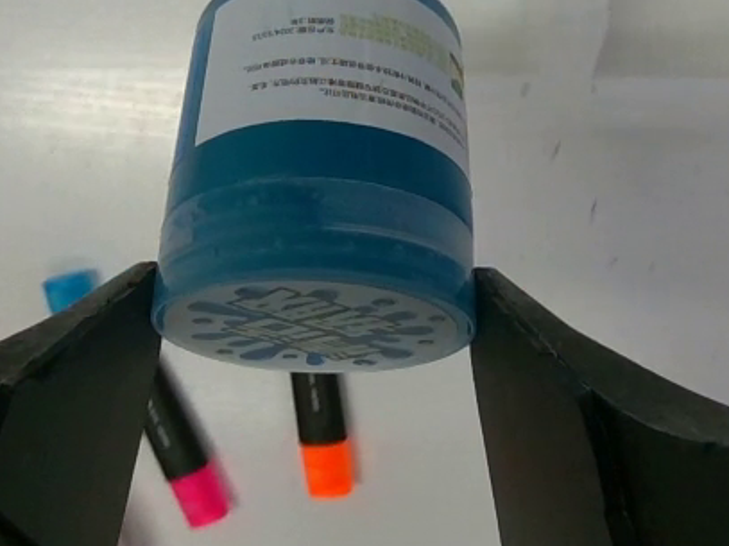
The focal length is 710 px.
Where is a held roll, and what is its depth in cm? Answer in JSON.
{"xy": [316, 197], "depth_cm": 11.7}
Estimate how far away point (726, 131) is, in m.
0.355
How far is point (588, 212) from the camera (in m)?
0.367
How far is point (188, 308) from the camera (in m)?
0.125
